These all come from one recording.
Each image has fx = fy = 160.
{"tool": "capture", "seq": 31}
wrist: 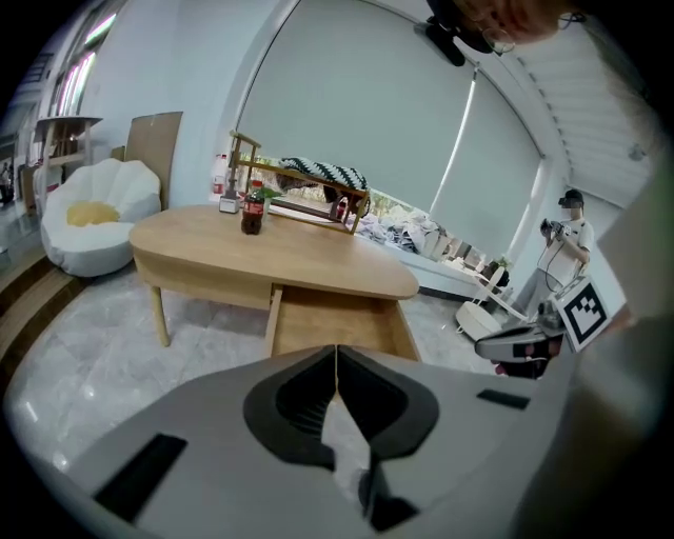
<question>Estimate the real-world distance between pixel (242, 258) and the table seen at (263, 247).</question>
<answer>0.085 metres</answer>
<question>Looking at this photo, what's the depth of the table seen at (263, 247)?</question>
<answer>0.408 metres</answer>
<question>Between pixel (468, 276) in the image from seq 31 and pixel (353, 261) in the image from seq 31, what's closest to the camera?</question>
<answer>Pixel (353, 261) in the image from seq 31</answer>
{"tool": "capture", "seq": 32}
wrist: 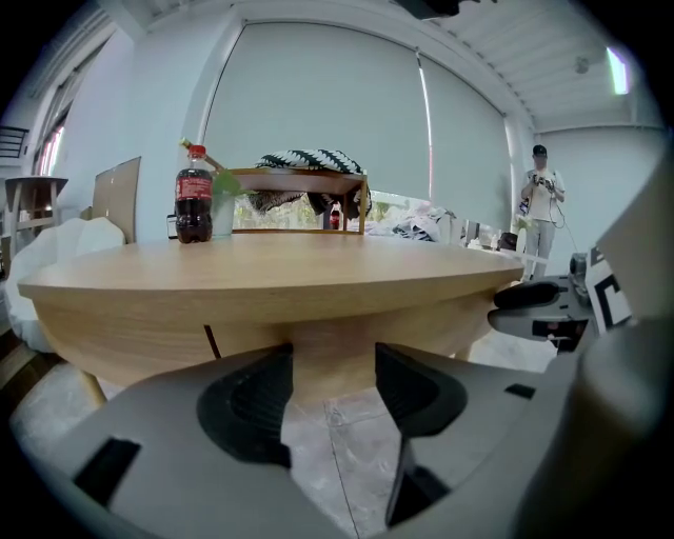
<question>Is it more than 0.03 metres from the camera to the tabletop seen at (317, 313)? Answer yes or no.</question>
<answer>Yes</answer>
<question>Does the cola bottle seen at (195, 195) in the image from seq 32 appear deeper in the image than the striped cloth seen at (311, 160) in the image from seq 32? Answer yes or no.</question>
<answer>No</answer>
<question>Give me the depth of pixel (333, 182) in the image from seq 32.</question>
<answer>0.600 metres</answer>
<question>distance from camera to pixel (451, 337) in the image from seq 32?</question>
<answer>0.117 metres</answer>
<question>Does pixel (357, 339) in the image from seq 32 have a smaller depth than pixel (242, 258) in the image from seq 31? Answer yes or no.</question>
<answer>Yes</answer>
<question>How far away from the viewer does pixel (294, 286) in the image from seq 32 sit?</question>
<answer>0.056 metres</answer>
